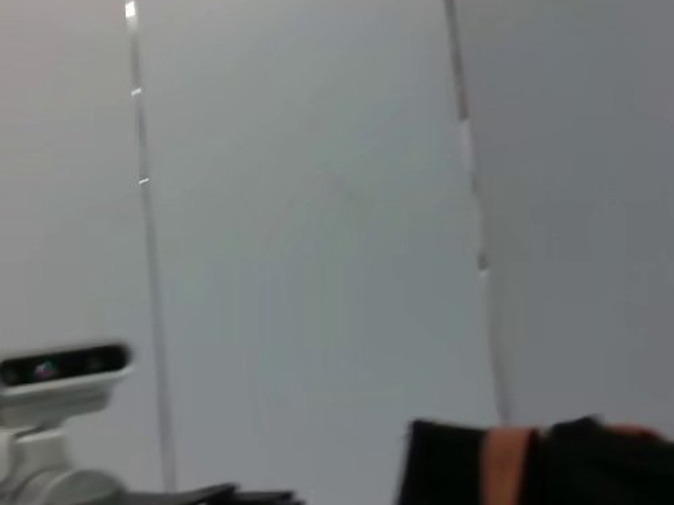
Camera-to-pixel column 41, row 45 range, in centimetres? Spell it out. seventy-eight centimetres
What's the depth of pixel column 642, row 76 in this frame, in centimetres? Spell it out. seventy-two centimetres
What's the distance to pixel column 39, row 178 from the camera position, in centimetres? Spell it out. seventy-seven centimetres
